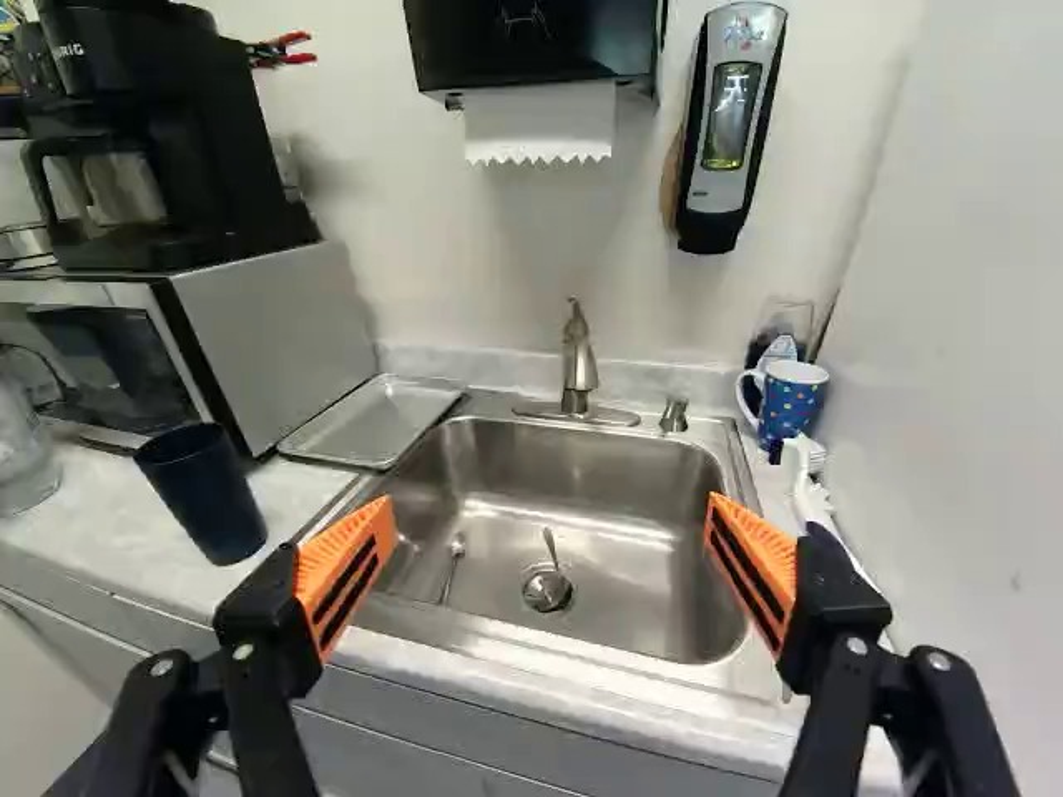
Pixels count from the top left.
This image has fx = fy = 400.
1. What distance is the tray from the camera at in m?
0.813 m
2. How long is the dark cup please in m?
0.183 m
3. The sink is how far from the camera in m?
0.713 m
